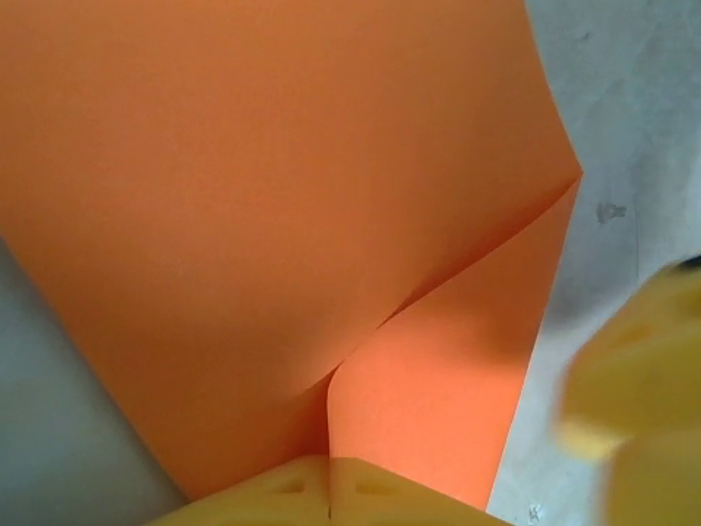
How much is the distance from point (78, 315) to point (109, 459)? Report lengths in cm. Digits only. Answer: 1.9
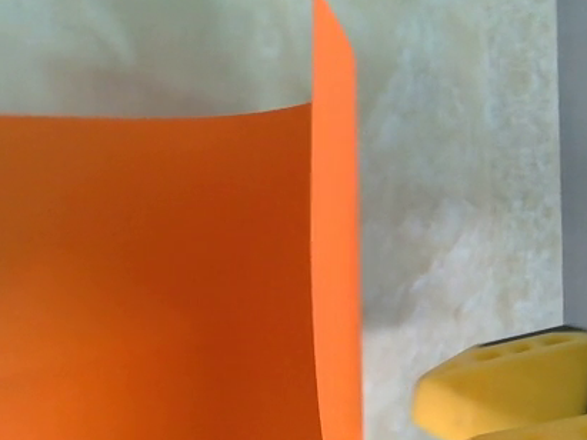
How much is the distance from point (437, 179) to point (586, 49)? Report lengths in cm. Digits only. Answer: 40.4
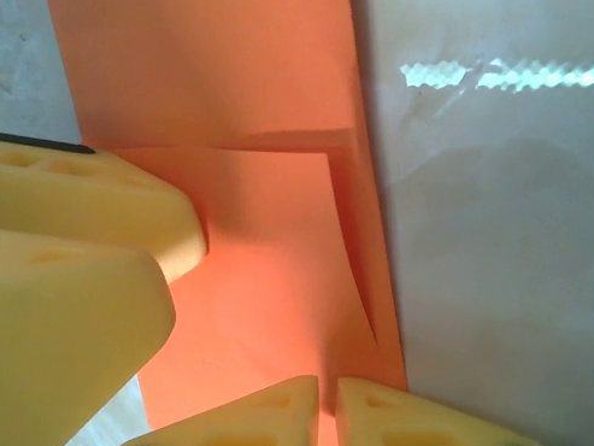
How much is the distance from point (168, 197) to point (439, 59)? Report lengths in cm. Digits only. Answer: 5.7
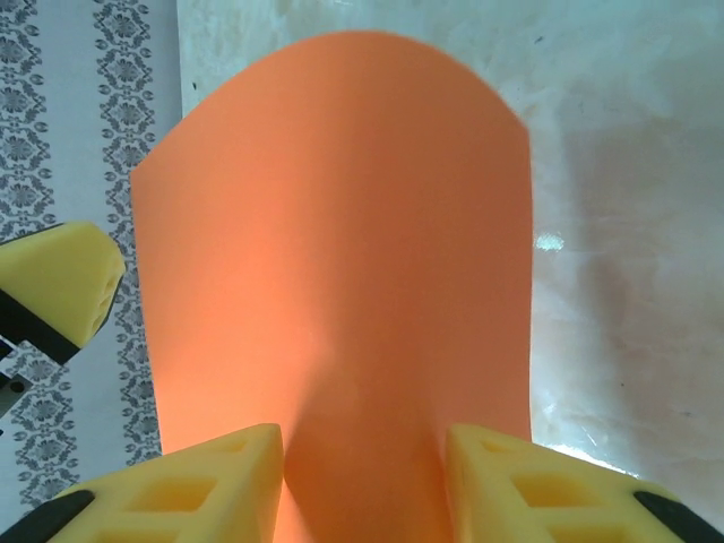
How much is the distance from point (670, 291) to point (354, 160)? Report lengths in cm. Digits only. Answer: 12.4
